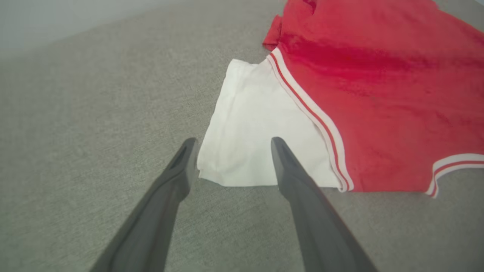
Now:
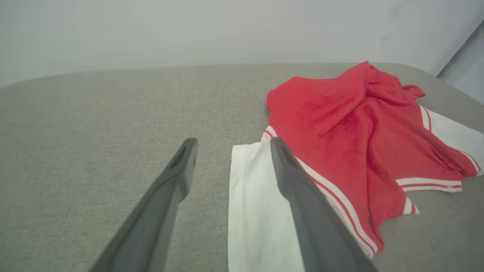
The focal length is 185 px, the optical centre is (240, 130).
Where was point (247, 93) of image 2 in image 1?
[195, 58]
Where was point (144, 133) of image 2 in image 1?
[64, 169]
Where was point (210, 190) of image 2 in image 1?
[173, 233]
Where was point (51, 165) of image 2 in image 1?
out of view
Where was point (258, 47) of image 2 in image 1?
out of view
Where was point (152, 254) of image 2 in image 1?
on the gripper
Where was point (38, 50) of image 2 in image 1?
out of view
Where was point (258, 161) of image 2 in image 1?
[226, 171]
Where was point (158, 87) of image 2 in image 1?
[67, 81]
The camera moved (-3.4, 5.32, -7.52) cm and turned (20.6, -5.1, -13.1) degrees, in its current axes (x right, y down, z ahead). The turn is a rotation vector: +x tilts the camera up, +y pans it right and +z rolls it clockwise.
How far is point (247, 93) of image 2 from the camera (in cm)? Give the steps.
Match in image 1: (195, 58)
Lens distortion: small
Without the rotation = (195, 58) rotated by (-20.6, 5.1, 13.1) degrees = (223, 122)
Disparity in y = 122 - 93 = 29 px
Pixels from centre = 122 - 130 = -8 px
Depth = (focal length · move down - pixels from centre · move ahead) / disparity = (185 · 5.32 - (-8) · (-7.52)) / 29 = (984.2 - 60.16) / 29 = 924.04 / 29 = 31.9 cm
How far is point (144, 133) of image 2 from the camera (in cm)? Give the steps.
Match in image 1: (64, 169)
Lens distortion: too large to triangulate
Depth ≈ 23.5 cm
